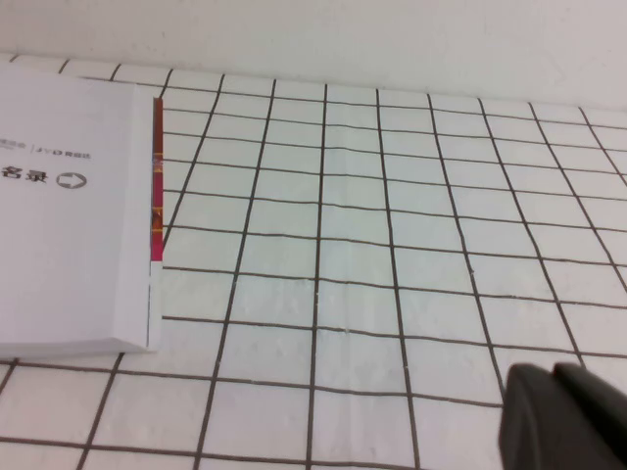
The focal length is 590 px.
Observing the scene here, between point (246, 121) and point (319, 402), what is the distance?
28.4 cm

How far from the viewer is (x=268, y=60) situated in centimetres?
56.1

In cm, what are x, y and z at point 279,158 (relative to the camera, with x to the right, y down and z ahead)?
(-2.5, -7.1, 46.7)

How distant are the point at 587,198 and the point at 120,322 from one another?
366 millimetres

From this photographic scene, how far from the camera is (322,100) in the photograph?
0.55 meters

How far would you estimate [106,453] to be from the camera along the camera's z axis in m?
0.27

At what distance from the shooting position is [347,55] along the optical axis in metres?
0.56

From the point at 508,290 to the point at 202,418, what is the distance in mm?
209

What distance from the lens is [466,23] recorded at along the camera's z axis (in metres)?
0.54

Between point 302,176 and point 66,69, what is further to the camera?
point 66,69

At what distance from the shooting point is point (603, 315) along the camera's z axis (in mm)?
372

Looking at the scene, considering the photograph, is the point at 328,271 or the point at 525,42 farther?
the point at 525,42

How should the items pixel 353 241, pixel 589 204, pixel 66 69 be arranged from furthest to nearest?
pixel 66 69 → pixel 589 204 → pixel 353 241

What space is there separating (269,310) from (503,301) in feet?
0.48

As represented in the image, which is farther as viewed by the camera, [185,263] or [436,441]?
[185,263]

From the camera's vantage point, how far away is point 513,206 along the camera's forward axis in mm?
453

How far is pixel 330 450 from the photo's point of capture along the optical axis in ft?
0.92

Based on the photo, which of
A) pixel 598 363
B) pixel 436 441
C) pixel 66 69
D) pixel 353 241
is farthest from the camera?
pixel 66 69

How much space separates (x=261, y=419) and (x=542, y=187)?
1.020 feet

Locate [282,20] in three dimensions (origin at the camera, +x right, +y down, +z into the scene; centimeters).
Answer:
(-2.6, -20.4, 53.6)

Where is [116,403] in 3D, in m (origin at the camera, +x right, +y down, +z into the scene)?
(-0.093, 0.074, 0.285)

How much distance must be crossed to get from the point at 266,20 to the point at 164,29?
0.09 metres

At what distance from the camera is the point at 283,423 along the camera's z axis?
0.29 m
